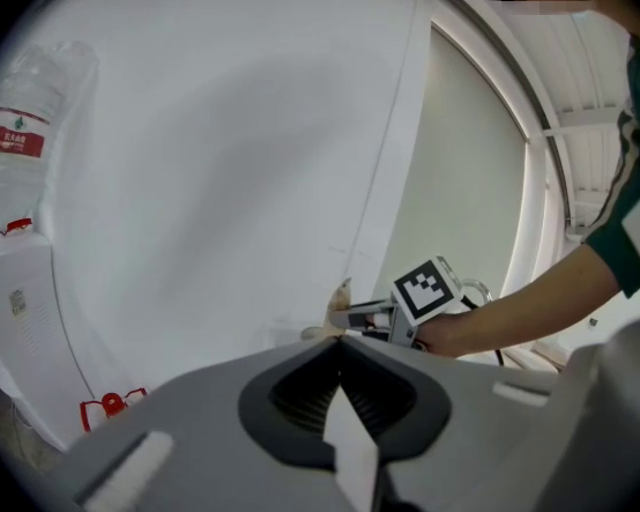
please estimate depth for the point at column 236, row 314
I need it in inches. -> That's 14.4 in.
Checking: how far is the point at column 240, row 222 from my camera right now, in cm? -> 33.7 cm or so.
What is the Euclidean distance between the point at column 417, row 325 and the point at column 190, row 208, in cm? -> ~43.5 cm
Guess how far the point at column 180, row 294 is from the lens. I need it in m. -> 0.330 m or so.
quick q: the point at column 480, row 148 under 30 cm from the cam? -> no
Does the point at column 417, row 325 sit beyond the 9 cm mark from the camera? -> yes
